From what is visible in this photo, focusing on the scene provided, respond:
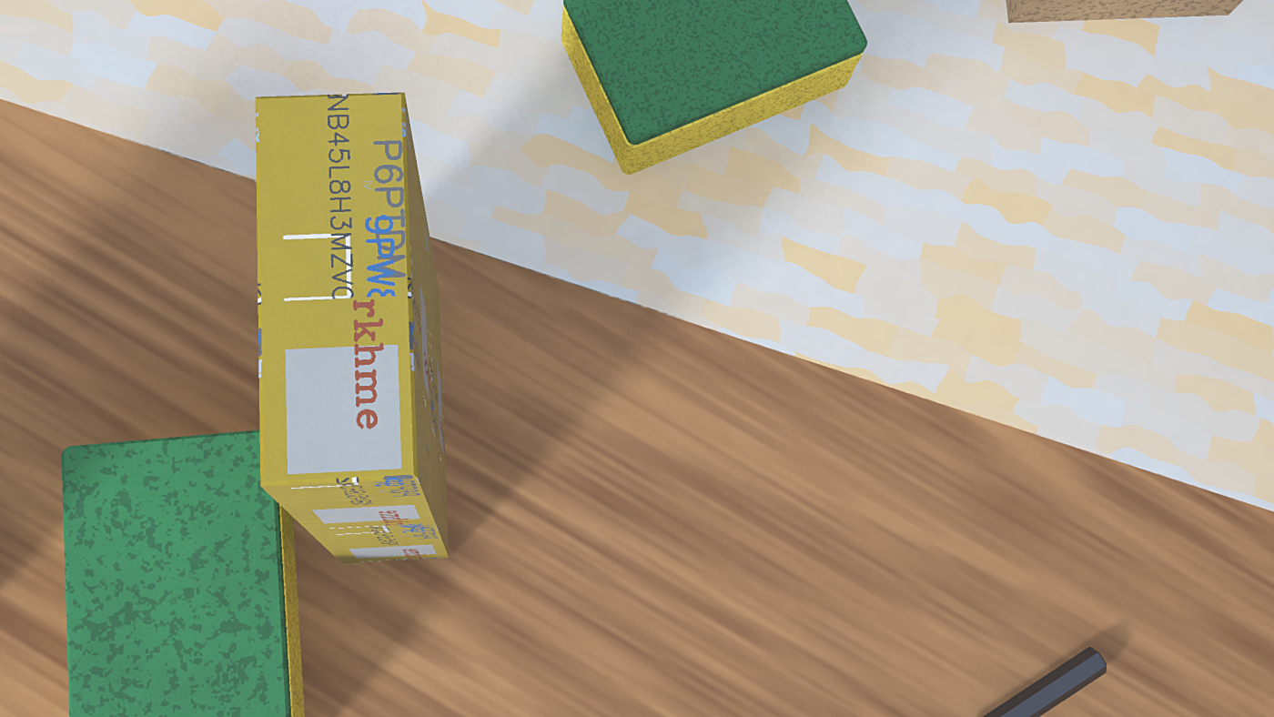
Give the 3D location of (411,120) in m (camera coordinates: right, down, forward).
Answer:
(-0.077, -0.081, 0.577)

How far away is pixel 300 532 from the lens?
547 millimetres

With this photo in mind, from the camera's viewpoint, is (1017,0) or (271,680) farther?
(1017,0)

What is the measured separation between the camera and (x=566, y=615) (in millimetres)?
547

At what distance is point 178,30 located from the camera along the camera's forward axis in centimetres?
57.8

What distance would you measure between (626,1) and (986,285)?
156 millimetres

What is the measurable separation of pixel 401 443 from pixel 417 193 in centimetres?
8.6

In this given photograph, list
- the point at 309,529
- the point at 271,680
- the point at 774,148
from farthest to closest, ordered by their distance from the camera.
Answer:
the point at 774,148 → the point at 271,680 → the point at 309,529

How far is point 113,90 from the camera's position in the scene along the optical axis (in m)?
0.572

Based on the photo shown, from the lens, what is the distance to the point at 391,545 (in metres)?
0.502

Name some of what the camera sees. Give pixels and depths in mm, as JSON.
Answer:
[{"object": "box", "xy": [348, 328], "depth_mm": 379}]

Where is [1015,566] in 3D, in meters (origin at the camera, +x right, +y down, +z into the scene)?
(0.125, 0.069, 0.561)

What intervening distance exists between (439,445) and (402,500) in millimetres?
106

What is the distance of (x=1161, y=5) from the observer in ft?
1.945

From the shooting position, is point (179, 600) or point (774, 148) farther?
point (774, 148)

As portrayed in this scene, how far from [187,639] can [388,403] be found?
0.535 ft

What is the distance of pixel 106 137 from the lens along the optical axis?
57.0cm

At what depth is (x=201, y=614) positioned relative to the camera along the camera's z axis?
0.501 meters
